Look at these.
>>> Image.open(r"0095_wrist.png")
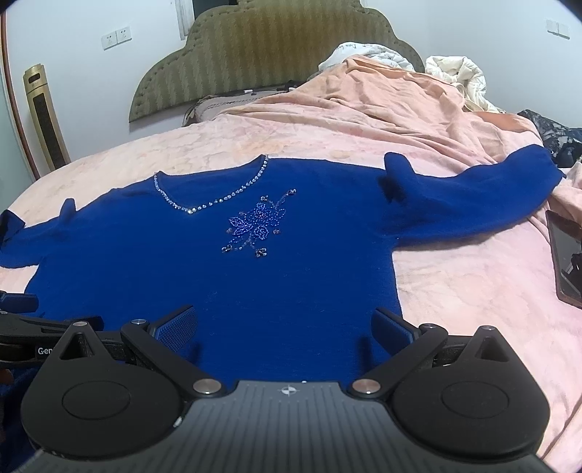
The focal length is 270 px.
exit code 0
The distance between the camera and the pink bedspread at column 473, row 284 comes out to 190 mm.
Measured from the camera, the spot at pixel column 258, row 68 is 1319 mm away.
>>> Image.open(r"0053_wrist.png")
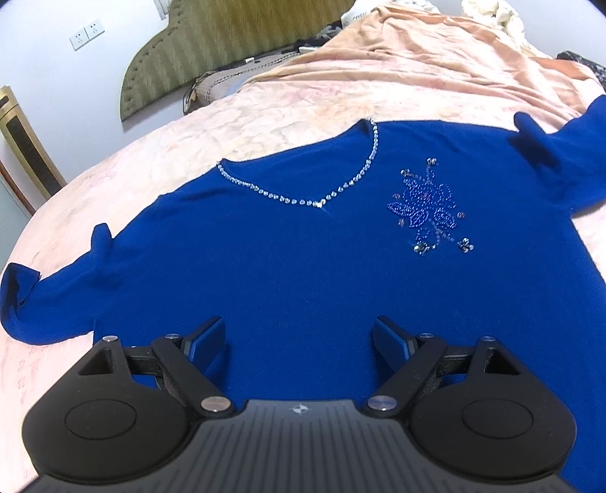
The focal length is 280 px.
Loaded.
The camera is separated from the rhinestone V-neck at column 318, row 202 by 249 mm.
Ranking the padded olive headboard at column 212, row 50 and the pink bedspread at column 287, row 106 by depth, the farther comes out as the padded olive headboard.
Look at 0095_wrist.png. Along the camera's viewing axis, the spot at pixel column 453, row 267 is 206 mm out.
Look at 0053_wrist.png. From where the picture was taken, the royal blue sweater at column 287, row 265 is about 209 mm away.
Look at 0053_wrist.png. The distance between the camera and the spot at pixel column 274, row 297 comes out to 194 mm.
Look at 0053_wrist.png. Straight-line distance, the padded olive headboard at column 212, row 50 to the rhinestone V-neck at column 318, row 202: 1325 mm.
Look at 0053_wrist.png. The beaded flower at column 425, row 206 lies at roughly 215 mm from the camera.
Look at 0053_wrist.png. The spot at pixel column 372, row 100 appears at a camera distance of 372 mm.
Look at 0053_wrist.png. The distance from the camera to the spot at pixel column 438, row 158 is 252 mm.
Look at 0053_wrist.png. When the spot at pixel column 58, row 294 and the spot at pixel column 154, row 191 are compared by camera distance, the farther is the spot at pixel column 154, row 191.
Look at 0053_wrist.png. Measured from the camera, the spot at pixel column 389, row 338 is 117 mm away.
